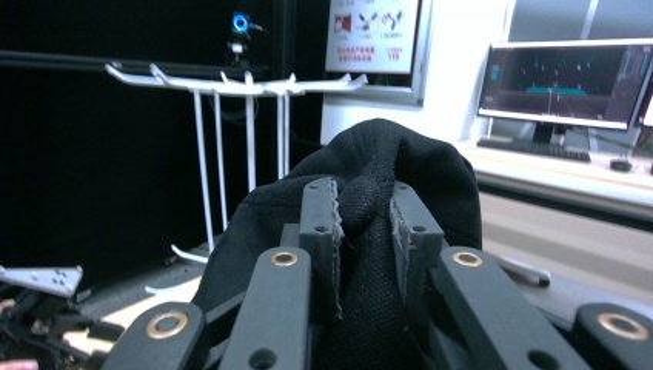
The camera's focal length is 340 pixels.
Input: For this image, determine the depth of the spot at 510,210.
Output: 1.368 meters.
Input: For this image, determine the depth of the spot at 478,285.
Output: 0.063 meters.
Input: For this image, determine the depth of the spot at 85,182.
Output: 1.172 meters.
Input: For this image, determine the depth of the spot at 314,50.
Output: 1.617 meters.
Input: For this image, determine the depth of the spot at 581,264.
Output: 1.247 meters.
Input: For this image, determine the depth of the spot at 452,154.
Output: 0.157 meters.
